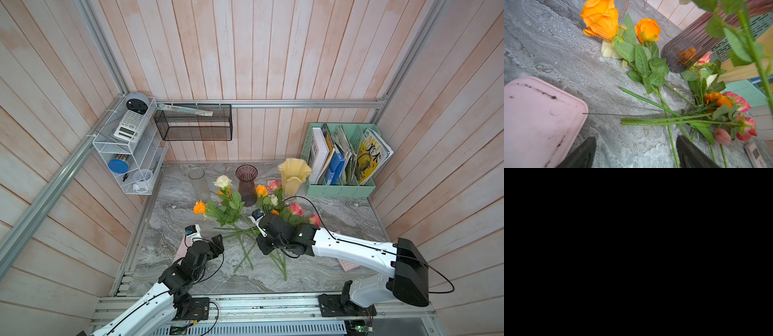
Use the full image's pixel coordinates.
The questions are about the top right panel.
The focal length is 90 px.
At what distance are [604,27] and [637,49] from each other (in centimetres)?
6.7

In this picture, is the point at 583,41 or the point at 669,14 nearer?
the point at 583,41

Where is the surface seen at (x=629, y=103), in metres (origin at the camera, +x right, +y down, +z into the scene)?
(-0.014, 0.033, 0.191)

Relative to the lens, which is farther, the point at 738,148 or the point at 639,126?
the point at 738,148

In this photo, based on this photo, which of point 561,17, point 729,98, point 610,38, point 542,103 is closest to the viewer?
point 542,103

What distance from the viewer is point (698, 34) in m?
0.22

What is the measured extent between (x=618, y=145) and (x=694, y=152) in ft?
0.39

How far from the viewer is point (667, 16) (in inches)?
18.71

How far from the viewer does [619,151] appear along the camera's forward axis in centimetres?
15.0

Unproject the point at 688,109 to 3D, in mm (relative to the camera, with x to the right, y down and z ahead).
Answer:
(151, 66, 271)

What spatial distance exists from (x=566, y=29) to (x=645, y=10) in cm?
31.0

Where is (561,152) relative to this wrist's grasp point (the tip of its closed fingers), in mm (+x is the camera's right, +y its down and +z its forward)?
(-80, 16, 4)

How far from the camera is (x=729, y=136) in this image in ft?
0.81

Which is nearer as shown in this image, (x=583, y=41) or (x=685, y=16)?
(x=583, y=41)

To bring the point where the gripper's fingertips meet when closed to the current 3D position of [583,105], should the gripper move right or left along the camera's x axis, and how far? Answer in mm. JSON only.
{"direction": "left", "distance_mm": 71}

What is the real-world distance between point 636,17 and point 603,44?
0.21m

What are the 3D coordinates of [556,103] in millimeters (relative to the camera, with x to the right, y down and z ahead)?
(-97, 20, 114)

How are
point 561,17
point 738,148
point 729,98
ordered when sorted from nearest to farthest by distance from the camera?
point 561,17, point 729,98, point 738,148

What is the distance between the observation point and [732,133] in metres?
0.30

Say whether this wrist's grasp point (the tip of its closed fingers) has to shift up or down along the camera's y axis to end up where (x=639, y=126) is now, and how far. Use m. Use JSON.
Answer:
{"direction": "down", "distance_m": 0.024}

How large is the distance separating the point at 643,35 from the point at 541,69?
21.0cm

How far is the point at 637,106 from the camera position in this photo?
0.646 feet

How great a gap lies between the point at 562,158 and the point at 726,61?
478mm

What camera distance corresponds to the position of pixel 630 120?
0.552 feet

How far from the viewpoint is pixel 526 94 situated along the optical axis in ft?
0.34

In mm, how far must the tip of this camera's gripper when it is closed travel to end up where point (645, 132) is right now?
96

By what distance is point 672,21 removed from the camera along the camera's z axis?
49.3 centimetres
